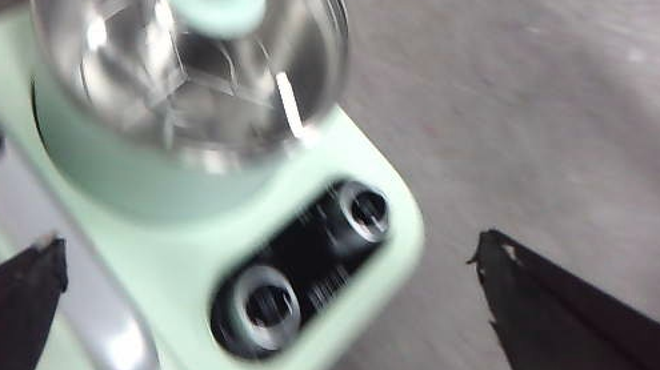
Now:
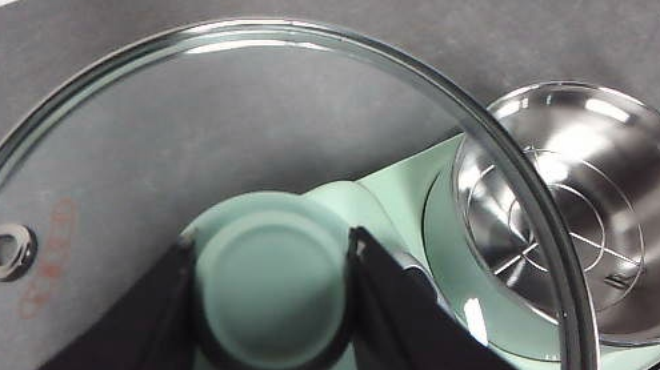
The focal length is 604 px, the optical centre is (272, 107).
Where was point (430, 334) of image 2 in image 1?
on the gripper
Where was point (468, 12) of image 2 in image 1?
out of view
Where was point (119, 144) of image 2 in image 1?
out of view
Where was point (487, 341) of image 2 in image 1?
[114, 215]
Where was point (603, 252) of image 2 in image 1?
[237, 94]
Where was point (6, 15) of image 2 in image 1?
out of view
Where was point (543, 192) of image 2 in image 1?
moved
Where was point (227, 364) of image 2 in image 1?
moved
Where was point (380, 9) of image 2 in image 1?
out of view
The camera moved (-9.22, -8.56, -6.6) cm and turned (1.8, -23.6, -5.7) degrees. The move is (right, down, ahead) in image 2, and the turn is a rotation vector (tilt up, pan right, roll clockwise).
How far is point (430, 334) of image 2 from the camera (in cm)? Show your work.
Same point in image 1: it moves with the camera, so can't triangulate
Depth by eye ≈ 8.2 cm
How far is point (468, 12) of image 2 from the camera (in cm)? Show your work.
Same point in image 1: out of view, so can't triangulate
Depth by eye ≈ 58.3 cm
